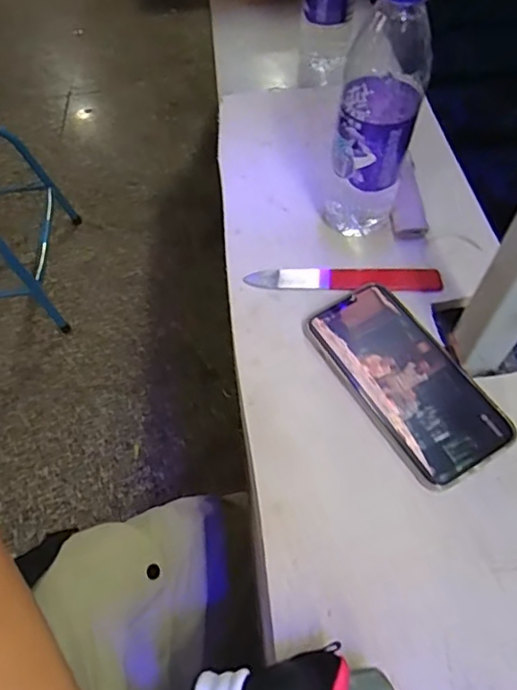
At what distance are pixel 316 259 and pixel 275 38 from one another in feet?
1.321

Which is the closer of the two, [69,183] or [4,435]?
[4,435]

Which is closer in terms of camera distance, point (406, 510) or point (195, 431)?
point (406, 510)

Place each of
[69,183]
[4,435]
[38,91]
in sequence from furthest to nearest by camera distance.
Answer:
[38,91]
[69,183]
[4,435]

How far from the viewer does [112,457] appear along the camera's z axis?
1.168 meters

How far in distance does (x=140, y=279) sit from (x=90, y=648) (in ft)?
3.408

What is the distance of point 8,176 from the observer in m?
1.640

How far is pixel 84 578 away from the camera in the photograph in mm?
499

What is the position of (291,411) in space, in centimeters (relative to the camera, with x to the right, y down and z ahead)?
(2.5, 5.0, 42.7)

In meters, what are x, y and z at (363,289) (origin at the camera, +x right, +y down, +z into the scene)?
(0.089, -0.048, 0.474)

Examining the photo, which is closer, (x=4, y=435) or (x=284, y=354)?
(x=284, y=354)

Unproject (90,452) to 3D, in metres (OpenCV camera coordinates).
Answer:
(-0.361, 0.230, 1.172)

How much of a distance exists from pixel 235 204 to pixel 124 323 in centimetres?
85.4

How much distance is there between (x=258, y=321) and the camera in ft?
1.527

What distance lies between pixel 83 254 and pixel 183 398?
520 mm

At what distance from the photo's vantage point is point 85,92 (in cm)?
185.0

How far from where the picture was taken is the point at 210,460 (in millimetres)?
1159

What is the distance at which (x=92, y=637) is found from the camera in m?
0.474

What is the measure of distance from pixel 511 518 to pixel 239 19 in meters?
0.714

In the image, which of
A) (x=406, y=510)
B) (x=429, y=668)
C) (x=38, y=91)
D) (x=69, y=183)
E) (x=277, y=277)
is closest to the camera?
(x=429, y=668)

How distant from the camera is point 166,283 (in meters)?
1.381

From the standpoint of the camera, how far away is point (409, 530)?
0.387m

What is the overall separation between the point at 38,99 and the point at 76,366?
110.4cm
